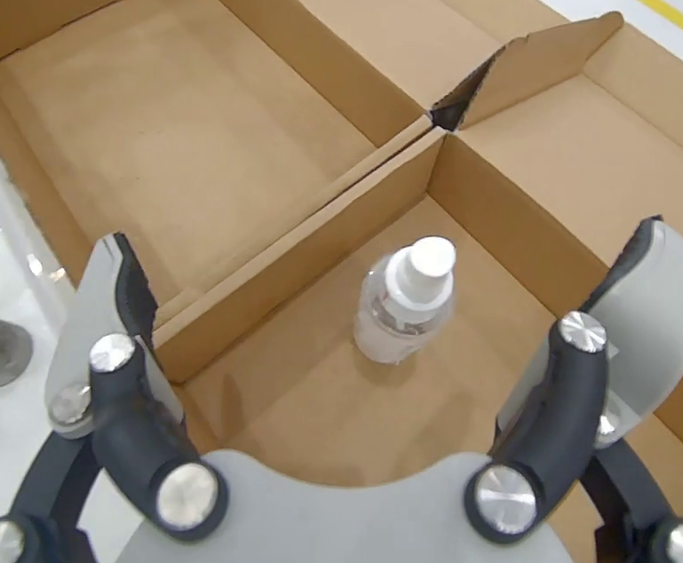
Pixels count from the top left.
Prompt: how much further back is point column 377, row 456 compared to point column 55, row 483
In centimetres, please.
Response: That's about 16.7 cm.

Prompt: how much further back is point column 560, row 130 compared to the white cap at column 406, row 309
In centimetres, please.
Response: That's about 10.9 cm.

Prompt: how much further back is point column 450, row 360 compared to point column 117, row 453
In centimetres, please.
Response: That's about 18.9 cm.

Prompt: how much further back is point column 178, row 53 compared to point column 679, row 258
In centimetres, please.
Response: That's about 25.0 cm.

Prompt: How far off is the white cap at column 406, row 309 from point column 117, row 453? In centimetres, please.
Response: That's roughly 10.6 cm.

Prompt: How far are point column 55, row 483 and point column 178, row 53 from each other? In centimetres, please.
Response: I'd say 35.0 cm.

